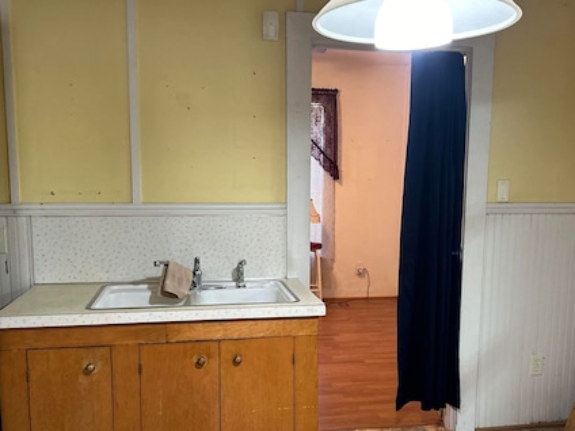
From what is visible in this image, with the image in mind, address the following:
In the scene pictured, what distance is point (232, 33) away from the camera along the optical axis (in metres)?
2.79

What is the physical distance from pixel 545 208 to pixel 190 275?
6.38 feet

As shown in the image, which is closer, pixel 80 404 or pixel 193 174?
pixel 80 404

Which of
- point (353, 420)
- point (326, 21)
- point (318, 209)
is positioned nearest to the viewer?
point (326, 21)

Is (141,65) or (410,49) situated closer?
(410,49)

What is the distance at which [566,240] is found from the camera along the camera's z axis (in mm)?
3140

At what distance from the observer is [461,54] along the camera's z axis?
3040 millimetres

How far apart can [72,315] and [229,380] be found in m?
0.65

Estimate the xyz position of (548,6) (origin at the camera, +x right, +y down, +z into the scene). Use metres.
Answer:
(1.38, -1.10, 3.07)

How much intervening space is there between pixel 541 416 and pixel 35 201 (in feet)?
9.57

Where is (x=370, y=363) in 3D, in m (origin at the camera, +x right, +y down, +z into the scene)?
(0.62, 1.11, 4.19)

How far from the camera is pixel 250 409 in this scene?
228 centimetres

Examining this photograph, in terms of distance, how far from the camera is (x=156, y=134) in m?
2.75

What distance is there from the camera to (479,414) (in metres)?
3.09

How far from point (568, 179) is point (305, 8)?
66.4 inches

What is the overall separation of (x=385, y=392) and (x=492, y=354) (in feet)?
2.72

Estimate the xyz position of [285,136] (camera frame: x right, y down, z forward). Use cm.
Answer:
(-1, -39, 285)

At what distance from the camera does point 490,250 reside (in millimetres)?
3057

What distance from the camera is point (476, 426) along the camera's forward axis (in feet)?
10.1

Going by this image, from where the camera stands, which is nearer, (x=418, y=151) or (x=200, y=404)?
(x=200, y=404)

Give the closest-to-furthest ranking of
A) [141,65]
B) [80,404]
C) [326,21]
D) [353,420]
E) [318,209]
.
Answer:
[326,21], [80,404], [141,65], [353,420], [318,209]

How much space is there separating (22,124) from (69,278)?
2.38 ft

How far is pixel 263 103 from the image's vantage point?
2.84 metres
